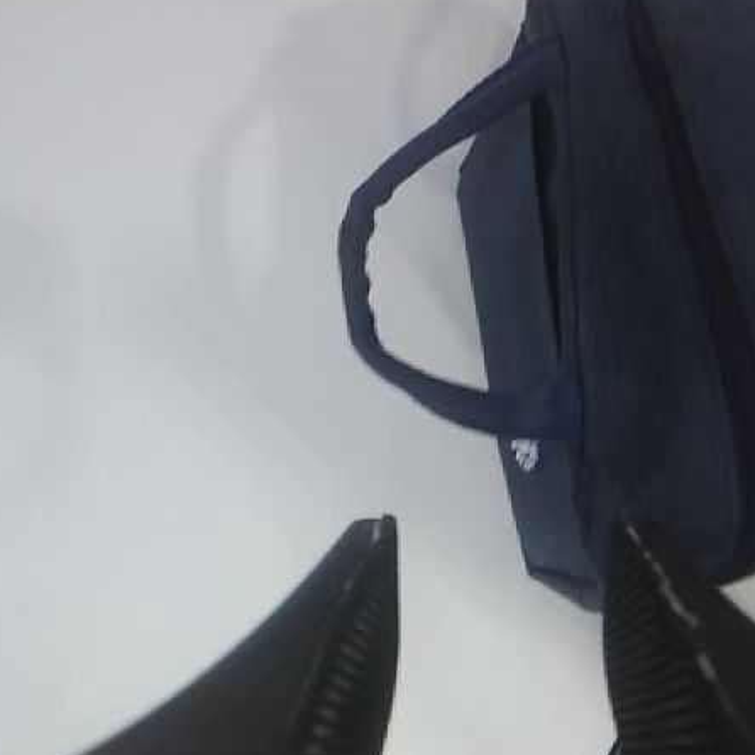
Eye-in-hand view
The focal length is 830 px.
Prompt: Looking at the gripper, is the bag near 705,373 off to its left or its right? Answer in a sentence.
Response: For alignment with the bag near 705,373, the direction of travel is right.

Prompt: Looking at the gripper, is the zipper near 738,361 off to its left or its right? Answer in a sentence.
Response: For alignment with the zipper near 738,361, the direction of travel is right.

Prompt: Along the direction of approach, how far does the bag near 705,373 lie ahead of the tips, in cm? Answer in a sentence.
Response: Along the gripper's pointing direction, the bag near 705,373 lies ahead of the fingertips by 11.5 cm.

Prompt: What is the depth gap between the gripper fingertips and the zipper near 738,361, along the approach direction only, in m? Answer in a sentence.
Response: Measured along the approach axis, the fingertips are short of the zipper near 738,361 by 0.112 m.

